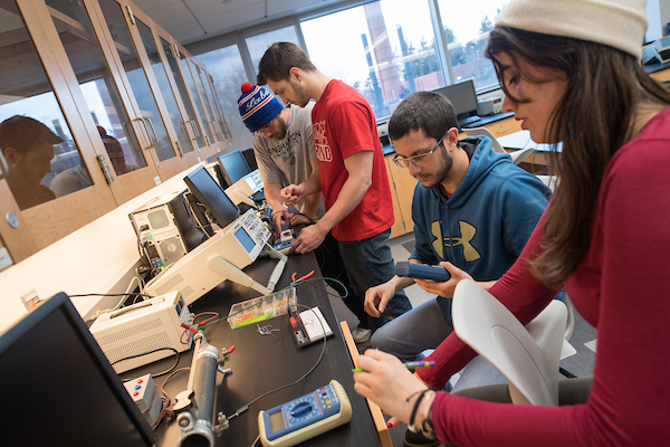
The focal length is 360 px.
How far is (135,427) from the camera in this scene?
0.67 metres

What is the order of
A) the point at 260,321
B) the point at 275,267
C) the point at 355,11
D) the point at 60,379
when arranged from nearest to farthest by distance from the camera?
the point at 60,379 → the point at 260,321 → the point at 275,267 → the point at 355,11

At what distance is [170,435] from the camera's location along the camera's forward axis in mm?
843

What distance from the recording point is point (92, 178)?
3.74 ft

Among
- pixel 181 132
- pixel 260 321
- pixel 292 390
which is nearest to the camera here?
pixel 292 390

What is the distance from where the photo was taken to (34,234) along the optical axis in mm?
834

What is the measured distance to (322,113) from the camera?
169cm

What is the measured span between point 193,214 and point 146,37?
1.22 meters

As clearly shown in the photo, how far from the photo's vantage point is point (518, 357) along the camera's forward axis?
649mm

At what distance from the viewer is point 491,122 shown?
396 centimetres

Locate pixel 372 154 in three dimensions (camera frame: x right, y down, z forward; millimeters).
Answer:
(169, -309, 1611)

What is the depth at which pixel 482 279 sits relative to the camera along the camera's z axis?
126 centimetres

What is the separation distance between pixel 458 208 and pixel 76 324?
1.12 metres

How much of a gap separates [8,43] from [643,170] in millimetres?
1390

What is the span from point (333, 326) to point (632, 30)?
92 centimetres

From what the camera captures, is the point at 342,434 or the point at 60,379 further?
the point at 342,434

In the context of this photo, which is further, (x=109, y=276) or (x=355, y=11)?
(x=355, y=11)

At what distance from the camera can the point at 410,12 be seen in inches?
188

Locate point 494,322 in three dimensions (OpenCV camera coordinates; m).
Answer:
(0.30, 0.19, 0.67)

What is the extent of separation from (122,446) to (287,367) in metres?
0.42

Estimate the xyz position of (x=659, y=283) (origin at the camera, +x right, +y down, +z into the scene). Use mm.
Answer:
(375, 69, 413)

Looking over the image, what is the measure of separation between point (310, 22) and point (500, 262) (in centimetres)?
467

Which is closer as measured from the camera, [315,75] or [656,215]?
[656,215]
